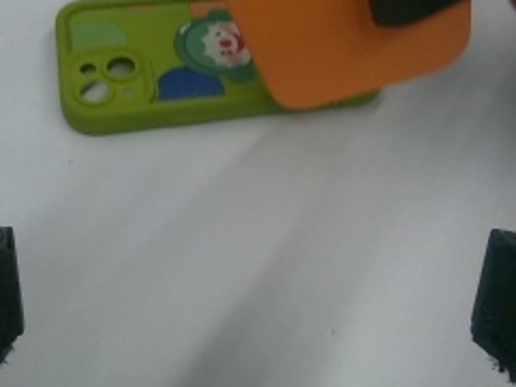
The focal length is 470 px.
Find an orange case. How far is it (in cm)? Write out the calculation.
Location: (330, 58)
Edges: (243, 33), (467, 33)
Size in the image = 467 - 243 = 224 px
Physical size ≈ 7.6 cm
Depth = focal length * physical size / size in the image = 470 * 7.6 / 224 = 15.9 cm
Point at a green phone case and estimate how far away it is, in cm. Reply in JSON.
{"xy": [157, 69], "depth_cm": 20.6}
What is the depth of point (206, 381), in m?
0.157
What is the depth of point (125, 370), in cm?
15.6
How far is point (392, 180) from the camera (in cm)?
20.1
